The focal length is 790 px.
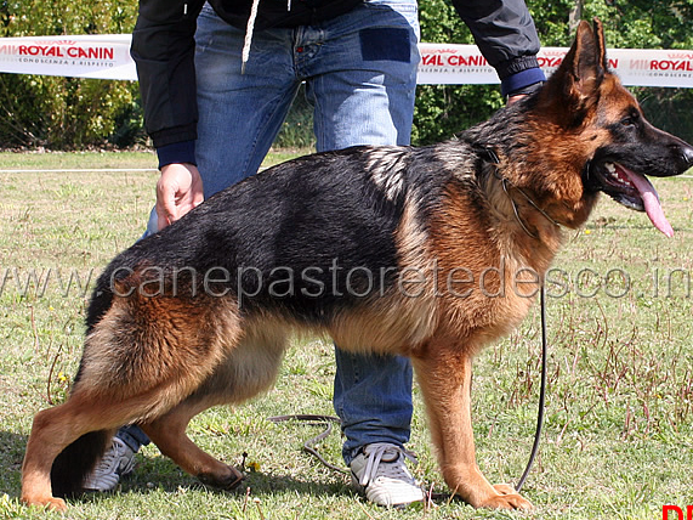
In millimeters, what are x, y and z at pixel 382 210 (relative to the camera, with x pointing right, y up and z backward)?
(138, 186, -2985)

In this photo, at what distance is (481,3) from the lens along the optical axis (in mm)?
3220

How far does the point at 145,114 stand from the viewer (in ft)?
11.1

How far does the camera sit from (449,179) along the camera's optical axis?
300 cm

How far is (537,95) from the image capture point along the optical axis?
2.97m

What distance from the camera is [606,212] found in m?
10.3

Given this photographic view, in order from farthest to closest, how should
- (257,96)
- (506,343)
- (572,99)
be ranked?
(506,343) → (257,96) → (572,99)

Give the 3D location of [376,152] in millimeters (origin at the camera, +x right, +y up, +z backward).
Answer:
(120, 425, -3120)

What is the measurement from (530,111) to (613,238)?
5851mm

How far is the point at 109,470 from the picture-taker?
3262 millimetres

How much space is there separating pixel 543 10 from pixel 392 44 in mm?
19185

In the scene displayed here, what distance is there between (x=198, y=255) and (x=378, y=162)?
2.57 feet

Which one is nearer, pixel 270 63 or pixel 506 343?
pixel 270 63

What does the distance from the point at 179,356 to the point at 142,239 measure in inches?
20.4

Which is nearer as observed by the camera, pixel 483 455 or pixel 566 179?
pixel 566 179

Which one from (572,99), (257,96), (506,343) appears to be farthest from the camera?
(506,343)

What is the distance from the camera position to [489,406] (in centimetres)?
410

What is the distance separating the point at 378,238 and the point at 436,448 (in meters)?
0.84

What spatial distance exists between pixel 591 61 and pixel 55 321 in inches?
154

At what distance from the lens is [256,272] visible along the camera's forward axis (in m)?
2.92

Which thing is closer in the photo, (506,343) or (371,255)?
(371,255)

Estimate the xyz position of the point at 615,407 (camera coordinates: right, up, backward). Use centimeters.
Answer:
(137, -75, -399)

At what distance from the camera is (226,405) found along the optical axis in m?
3.48
